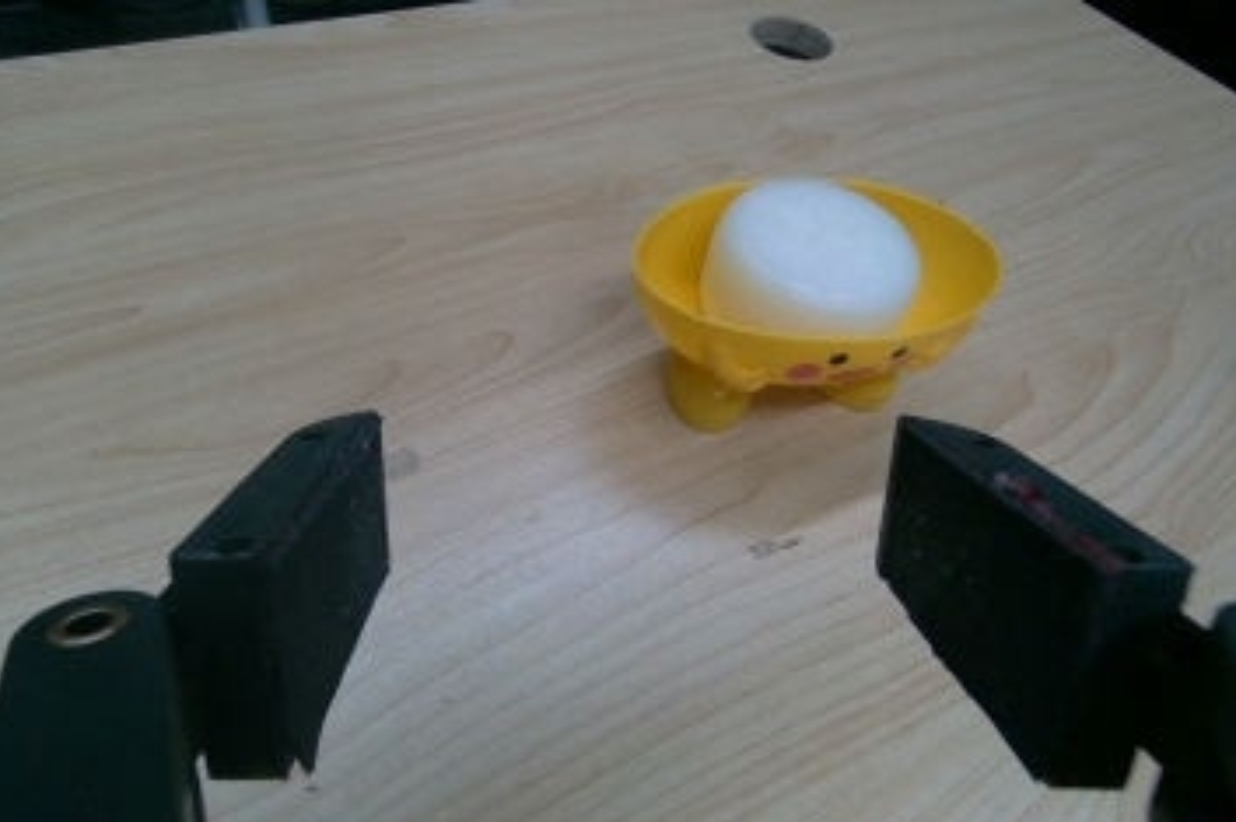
> Say someone nudges the white ball straight toward the middle of the picture. Would it slide left or right?
A. left B. right
A
> If I poke the white ball on its right side, will it slide toward the centre of the photo?
A. yes B. no
A
